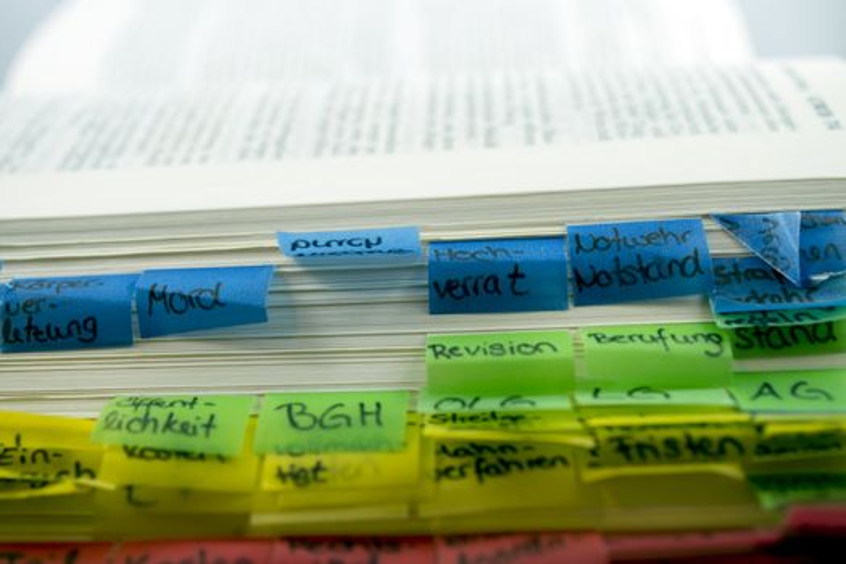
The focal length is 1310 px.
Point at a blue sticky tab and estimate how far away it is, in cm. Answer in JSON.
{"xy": [638, 260], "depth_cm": 11.2}
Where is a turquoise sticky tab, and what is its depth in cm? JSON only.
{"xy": [353, 245], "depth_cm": 11.4}
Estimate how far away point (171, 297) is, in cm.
11.3
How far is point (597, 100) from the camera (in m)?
0.13
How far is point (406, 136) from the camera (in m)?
0.13
